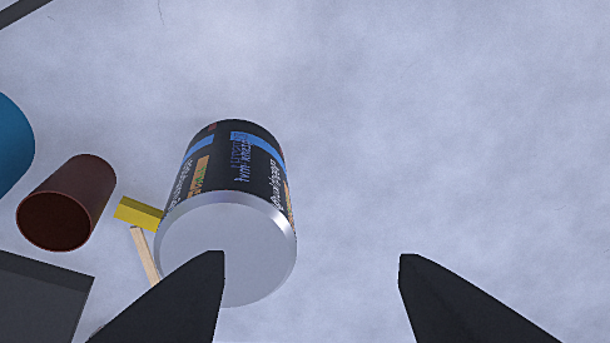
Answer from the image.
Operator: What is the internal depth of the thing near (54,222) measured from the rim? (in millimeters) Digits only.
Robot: 55
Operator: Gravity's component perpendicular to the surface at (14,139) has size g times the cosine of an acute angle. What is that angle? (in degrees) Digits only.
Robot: 87
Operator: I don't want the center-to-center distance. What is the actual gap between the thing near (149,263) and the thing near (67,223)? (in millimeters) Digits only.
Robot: 31
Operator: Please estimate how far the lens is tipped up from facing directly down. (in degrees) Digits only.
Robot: 28
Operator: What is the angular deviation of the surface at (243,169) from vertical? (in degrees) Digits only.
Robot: 0
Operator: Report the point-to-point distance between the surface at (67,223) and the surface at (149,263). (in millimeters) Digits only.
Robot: 79
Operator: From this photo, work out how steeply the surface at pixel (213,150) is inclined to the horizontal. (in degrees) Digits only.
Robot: 90
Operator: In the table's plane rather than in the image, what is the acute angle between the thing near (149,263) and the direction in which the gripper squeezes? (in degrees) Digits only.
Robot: 80
